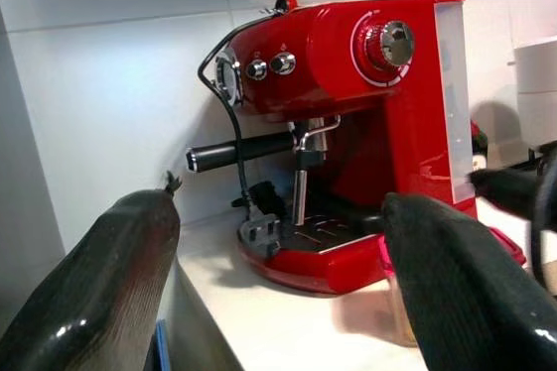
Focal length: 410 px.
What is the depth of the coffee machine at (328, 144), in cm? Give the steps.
Physical size ≈ 28.2 cm
Opposite edges: (320, 4), (338, 293)
Size in pixels = √((338 − 320)² + (293 − 4)²) = 290 px
Depth = focal length × physical size / size in pixels = 410 × 28.2 / 290 = 39.9 cm
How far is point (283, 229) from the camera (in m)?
0.436
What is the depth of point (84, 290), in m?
0.061
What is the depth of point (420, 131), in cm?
43.1
